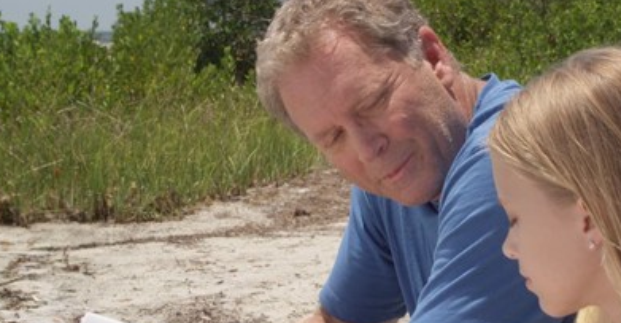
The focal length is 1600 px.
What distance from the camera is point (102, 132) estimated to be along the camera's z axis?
917 cm

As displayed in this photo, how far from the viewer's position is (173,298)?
20.0ft

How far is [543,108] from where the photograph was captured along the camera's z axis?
2148 mm

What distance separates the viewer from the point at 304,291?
20.0 ft

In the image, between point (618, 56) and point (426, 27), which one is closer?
point (618, 56)

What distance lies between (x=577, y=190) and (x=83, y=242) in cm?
579

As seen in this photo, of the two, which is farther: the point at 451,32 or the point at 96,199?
the point at 451,32

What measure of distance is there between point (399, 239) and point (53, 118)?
6.45 metres

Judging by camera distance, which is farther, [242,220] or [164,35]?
[164,35]

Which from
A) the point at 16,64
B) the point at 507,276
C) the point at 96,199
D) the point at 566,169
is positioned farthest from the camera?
the point at 16,64

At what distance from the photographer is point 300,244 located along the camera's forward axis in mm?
7288

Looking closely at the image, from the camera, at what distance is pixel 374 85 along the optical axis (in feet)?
9.74

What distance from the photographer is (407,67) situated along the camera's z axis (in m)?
2.96

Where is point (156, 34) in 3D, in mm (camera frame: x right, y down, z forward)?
(-1222, -1009, 12823)

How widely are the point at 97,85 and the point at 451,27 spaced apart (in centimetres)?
832

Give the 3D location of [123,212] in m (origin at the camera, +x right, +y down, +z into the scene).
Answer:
(-0.96, 0.26, 8.23)

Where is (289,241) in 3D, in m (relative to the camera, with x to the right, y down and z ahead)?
(-0.10, 0.37, 7.40)

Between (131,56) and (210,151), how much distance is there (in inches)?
107

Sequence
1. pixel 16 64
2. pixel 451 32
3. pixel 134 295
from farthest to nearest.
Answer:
pixel 451 32
pixel 16 64
pixel 134 295

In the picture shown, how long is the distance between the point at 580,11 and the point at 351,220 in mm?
12320

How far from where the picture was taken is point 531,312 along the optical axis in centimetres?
266

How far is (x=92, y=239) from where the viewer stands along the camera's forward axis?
776cm

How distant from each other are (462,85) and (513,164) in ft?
2.99
